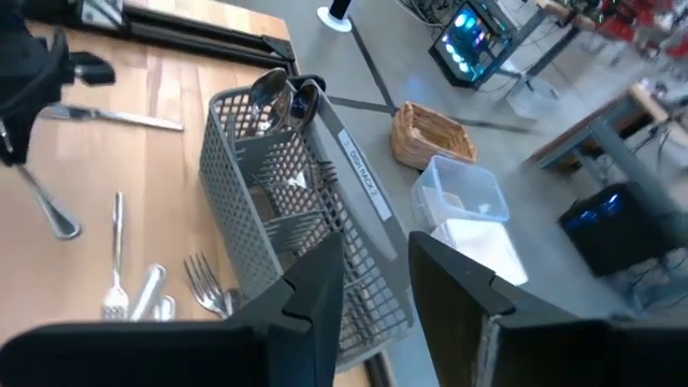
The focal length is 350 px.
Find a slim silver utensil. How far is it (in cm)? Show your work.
Position in the image: (206, 289)
Edge pixels: (193, 257), (216, 313)
Size in the image = sqrt((216 - 193)^2 + (313 - 257)^2) = 61 px
Actual size: about 7.3 cm
Depth = focal length * actual size / size in the image = 350 * 7.3 / 61 = 41.9 cm
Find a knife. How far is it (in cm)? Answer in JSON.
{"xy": [127, 117], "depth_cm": 48.4}
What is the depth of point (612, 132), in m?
2.39
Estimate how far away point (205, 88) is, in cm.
58.4
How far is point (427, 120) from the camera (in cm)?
213.5
